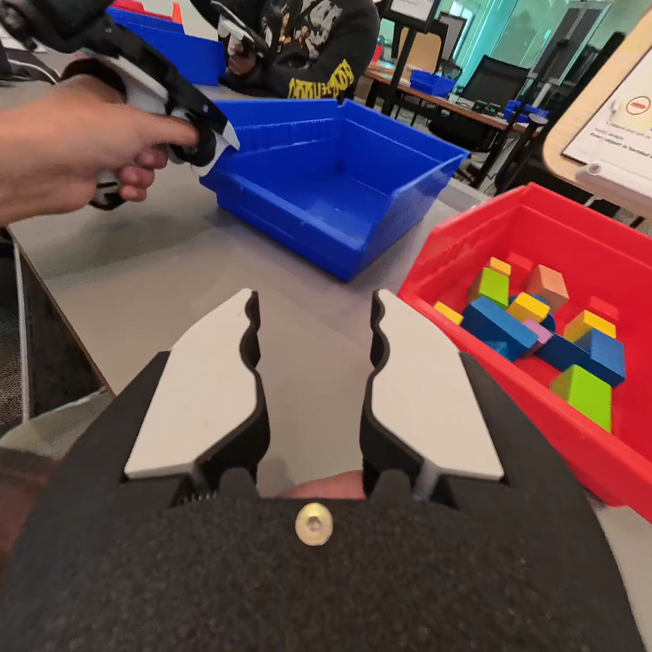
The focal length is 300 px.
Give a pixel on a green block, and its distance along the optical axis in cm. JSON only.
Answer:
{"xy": [585, 395], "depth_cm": 23.8}

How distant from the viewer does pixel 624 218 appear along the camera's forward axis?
3567 millimetres

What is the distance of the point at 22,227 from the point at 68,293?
97mm

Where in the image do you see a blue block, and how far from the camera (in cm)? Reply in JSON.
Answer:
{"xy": [499, 325], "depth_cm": 27.3}

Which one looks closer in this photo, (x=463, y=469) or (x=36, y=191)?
(x=463, y=469)

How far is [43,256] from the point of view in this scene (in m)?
0.232

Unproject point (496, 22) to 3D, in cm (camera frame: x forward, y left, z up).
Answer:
(476.4, -274.9, 490.3)

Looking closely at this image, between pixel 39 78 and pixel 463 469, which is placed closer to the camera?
pixel 463 469

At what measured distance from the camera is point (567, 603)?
0.153 feet

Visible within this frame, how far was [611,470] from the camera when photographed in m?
0.185

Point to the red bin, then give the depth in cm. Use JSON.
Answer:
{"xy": [445, 239], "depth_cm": 23.1}

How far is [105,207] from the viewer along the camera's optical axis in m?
0.253

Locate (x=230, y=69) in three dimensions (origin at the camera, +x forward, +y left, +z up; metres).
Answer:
(0.840, 0.278, 0.744)

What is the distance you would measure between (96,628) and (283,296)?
0.801ft

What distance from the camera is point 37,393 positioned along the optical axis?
37.5 cm

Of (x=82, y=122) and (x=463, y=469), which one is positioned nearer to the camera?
(x=463, y=469)

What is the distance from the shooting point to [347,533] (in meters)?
0.050

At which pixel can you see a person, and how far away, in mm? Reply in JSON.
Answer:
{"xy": [308, 33], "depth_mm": 996}

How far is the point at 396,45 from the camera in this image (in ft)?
7.539

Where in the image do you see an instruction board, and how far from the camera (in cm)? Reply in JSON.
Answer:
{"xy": [628, 122], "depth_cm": 37.8}

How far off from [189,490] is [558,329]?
41.5 cm
